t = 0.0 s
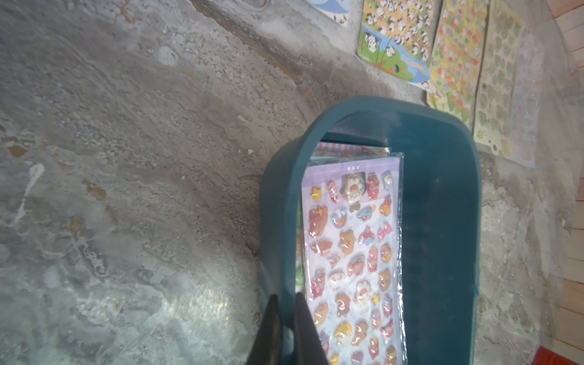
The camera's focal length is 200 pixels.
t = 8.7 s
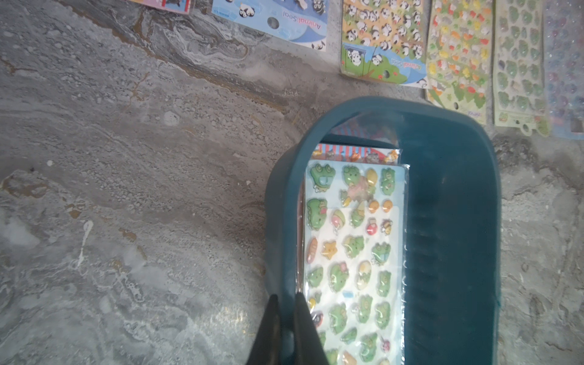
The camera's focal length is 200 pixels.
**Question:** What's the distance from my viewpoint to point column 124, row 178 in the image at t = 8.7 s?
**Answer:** approx. 140 millimeters

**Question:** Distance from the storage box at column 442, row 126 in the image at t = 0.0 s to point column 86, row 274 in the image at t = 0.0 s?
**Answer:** approx. 215 millimeters

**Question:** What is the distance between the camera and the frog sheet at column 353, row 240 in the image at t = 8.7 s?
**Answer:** approx. 147 millimeters

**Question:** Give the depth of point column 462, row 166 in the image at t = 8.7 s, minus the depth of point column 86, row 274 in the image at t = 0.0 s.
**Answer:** 33 millimeters

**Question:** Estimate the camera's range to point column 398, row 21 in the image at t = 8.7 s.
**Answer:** approx. 205 millimeters

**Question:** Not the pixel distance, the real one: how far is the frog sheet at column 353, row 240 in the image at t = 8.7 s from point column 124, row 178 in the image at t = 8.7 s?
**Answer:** approx. 165 millimeters

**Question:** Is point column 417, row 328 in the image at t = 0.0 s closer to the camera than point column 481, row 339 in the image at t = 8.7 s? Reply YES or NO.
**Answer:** NO

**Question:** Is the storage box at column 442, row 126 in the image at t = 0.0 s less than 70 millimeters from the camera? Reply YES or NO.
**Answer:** NO

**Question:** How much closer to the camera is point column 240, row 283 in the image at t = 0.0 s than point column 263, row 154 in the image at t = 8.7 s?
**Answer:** 23 millimeters

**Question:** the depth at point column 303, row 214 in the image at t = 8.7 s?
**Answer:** approx. 131 millimeters

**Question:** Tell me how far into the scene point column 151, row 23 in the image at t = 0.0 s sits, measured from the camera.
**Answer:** approx. 116 millimeters

